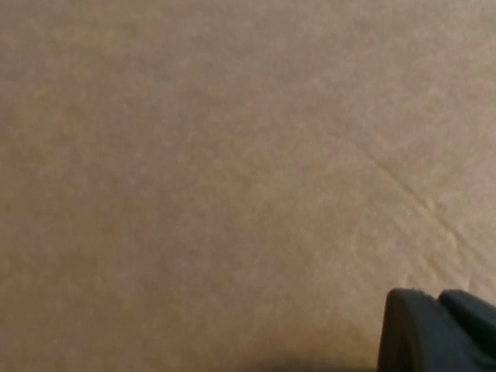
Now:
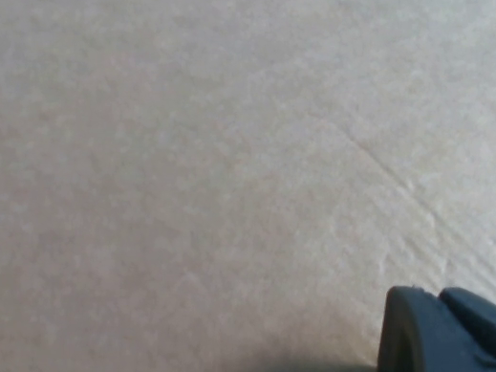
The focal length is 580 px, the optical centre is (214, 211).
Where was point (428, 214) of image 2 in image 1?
[449, 234]
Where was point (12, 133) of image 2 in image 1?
[34, 154]
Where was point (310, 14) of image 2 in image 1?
[326, 34]
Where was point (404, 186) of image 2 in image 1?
[425, 205]
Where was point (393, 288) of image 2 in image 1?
moved
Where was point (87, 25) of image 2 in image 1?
[106, 47]
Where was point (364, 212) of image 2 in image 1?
[385, 232]
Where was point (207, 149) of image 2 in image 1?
[227, 169]
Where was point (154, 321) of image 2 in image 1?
[176, 343]
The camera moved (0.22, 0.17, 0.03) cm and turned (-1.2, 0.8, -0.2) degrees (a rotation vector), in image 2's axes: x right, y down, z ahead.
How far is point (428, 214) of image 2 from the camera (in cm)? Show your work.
Match in image 1: (449, 234)
Lens distortion: small
With the camera's turn undone = (449, 234) rotated by (1.2, -0.8, 0.2) degrees = (439, 223)
Parallax in x = 439 - 428 = 11 px
Pixels from centre = 439 - 214 = 225 px
Depth = (focal length * move right - pixels from centre * move ahead) / parallax = (580 * 0.22 - 225 * 0.03) / 11 = (127.6 - 6.75) / 11 = 120.85 / 11 = 11.0 cm
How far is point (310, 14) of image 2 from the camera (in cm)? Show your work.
Match in image 1: (326, 34)
Lens distortion: small
With the camera's turn undone = (326, 34) rotated by (1.2, -0.8, 0.2) degrees = (319, 21)
Parallax in x = 319 - 310 = 9 px, too small to triangulate
Estimated depth ≈ 14.1 cm
